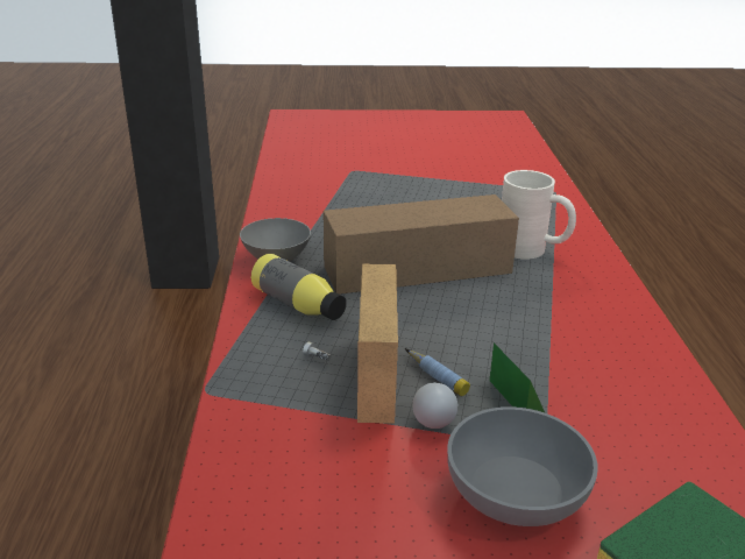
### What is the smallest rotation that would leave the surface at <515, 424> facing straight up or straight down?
72°

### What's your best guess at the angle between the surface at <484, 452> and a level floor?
41°

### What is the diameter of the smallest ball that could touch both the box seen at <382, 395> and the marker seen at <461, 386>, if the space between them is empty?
0.012 m

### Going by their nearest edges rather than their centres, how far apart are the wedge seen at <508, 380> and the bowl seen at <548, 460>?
0.038 m

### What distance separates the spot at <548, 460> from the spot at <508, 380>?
0.104 m

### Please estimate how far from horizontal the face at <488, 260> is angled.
90°

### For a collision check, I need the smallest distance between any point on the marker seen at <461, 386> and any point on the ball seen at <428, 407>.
0.027 m

